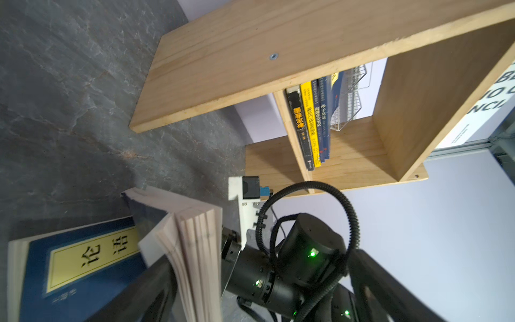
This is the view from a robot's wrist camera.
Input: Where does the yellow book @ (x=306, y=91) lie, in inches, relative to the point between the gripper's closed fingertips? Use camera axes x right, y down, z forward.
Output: 2.1, -4.8, 4.3
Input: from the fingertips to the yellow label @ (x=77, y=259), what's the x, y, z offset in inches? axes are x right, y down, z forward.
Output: -6.5, 1.4, 2.7
